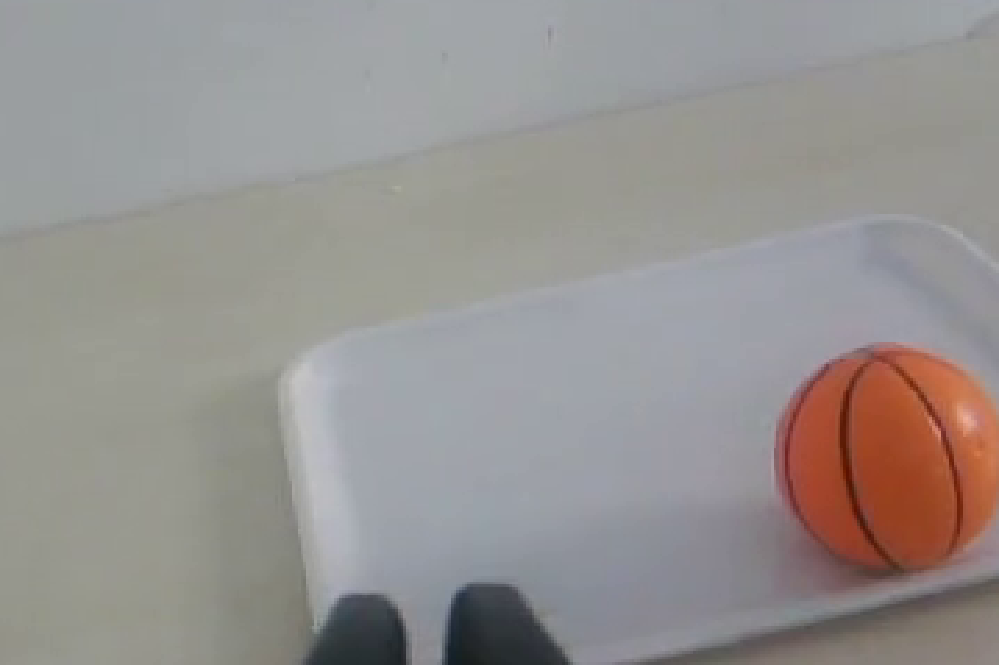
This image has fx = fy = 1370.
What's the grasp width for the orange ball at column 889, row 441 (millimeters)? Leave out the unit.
59
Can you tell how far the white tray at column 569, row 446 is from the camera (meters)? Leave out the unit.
0.464
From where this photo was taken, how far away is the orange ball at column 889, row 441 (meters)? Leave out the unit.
0.357
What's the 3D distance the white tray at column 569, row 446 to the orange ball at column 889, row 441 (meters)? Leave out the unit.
0.128
